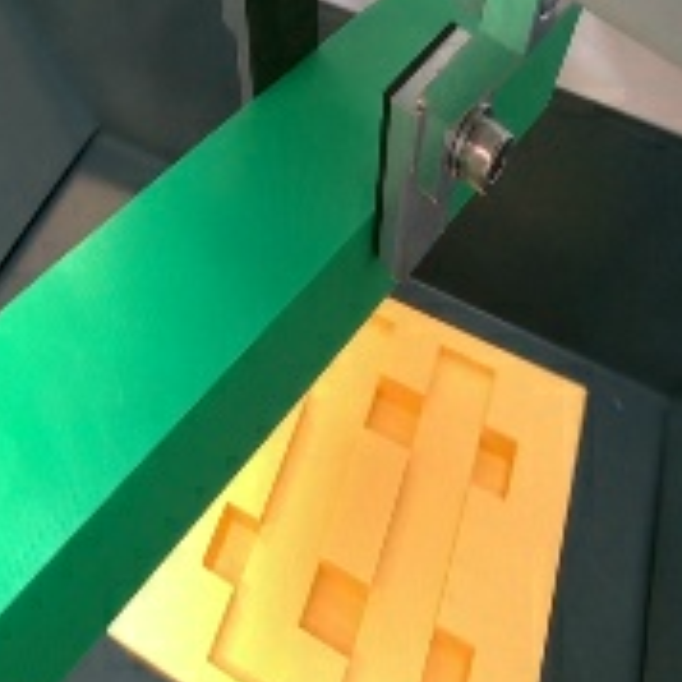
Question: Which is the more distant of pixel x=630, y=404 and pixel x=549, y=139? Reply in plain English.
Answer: Probably pixel x=630, y=404.

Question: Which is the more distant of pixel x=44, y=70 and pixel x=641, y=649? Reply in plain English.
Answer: Probably pixel x=44, y=70.

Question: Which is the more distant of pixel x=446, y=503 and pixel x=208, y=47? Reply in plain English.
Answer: Probably pixel x=208, y=47.

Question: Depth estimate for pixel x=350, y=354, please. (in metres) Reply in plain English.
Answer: 0.427 meters.

